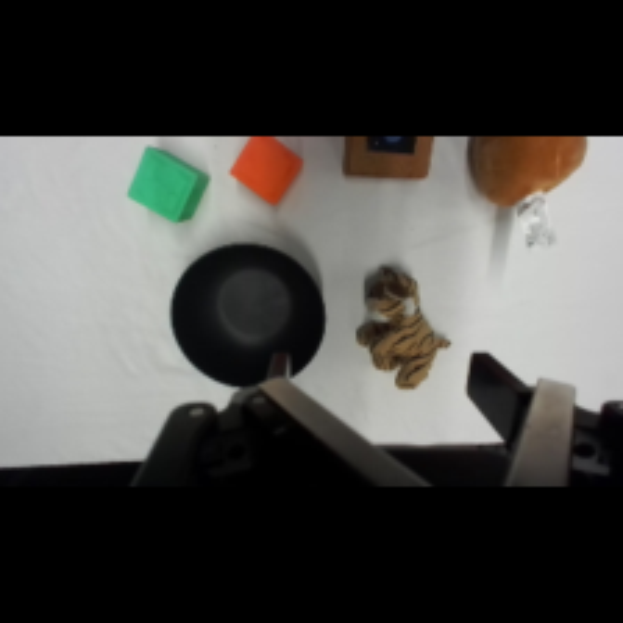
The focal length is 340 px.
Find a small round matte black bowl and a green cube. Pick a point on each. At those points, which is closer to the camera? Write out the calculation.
Small round matte black bowl: pixel (237, 307), depth: about 43.9 cm
Green cube: pixel (165, 184), depth: about 34.5 cm
Comparison: 34.5 < 43.9
Closer: green cube
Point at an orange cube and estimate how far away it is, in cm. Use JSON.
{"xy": [268, 168], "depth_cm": 34.4}
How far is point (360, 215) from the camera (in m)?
0.41
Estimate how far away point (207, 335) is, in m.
0.43
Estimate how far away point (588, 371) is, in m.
0.49
